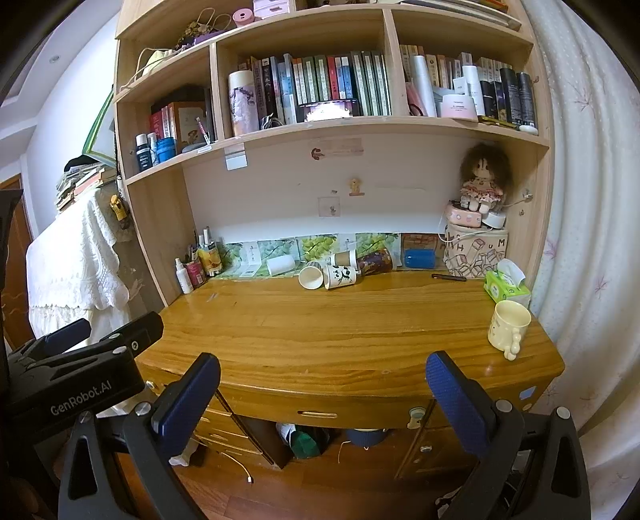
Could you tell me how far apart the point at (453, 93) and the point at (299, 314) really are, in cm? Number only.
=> 72.1
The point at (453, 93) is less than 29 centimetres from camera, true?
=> No
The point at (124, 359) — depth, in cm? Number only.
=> 7.5
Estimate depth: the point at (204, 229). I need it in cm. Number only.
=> 91.6
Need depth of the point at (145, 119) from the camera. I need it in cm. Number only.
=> 53.2
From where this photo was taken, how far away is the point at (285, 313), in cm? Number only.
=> 65.9
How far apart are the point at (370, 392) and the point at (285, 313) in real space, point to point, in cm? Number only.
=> 32.9
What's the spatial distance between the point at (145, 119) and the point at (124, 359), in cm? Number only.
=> 90.9
